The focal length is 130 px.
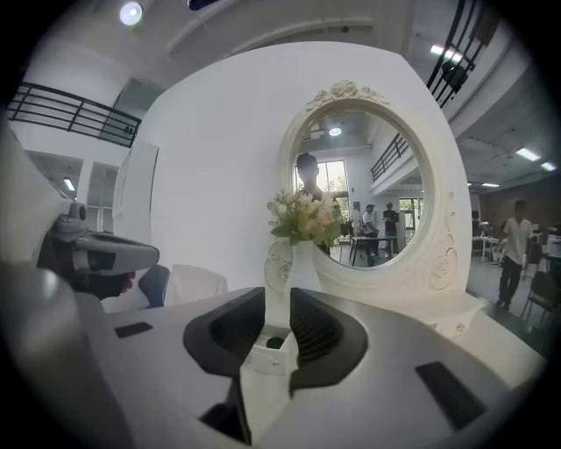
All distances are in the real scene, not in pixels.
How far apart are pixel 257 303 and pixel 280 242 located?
0.318 meters

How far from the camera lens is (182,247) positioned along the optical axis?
662 mm

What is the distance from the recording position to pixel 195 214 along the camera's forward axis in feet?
2.069

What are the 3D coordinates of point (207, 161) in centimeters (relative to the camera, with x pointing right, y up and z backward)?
(-38.5, 31.4, -60.4)

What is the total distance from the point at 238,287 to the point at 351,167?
0.632 m

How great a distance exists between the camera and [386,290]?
0.308 meters

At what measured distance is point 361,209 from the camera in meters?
0.374

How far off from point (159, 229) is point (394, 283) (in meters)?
1.358

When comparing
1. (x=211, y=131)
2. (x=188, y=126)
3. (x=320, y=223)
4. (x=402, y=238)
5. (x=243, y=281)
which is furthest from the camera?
(x=188, y=126)

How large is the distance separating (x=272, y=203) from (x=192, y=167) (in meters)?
0.601

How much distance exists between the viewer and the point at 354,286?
0.334 metres

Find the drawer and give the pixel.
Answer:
[266, 351]

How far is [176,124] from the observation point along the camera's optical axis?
808 mm

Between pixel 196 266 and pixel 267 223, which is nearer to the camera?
pixel 267 223

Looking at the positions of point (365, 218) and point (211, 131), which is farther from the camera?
point (211, 131)

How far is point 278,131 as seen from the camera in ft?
1.525

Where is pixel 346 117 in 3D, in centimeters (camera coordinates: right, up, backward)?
(24.6, 38.9, -38.8)

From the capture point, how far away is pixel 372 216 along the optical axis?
1.197ft
